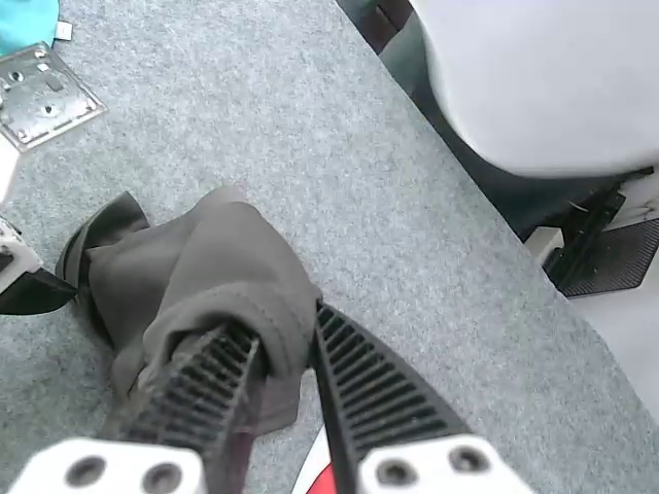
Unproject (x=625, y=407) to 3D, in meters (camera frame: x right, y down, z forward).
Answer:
(0.311, 0.169, 0.482)

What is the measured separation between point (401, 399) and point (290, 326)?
38mm

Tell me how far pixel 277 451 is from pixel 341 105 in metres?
0.305

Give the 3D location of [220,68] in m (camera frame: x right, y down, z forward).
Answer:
(-0.089, -0.151, 0.407)

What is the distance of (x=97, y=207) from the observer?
1.106 ft

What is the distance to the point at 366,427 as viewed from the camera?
8.7 cm

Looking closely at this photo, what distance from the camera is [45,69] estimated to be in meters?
0.348

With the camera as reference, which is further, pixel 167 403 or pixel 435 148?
pixel 435 148

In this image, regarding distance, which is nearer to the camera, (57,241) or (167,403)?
(167,403)

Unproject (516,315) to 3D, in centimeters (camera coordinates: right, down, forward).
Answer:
(18.8, 7.1, 45.9)

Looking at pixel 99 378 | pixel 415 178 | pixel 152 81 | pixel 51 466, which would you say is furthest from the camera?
pixel 415 178

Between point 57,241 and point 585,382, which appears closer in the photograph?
point 57,241

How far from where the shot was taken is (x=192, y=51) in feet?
1.316

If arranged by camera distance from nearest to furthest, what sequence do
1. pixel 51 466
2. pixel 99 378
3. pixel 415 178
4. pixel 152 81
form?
pixel 51 466
pixel 99 378
pixel 152 81
pixel 415 178

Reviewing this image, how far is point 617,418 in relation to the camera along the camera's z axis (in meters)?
0.474

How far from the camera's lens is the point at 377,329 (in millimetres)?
396

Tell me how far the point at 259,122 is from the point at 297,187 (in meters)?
0.065

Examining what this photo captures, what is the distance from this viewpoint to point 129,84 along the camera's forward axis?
14.63 inches

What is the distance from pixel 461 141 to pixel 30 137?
1.232 ft

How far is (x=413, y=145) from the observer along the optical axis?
1.535 ft

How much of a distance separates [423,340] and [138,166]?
275 millimetres

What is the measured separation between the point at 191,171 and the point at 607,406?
1.509ft

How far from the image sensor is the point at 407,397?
0.302 ft
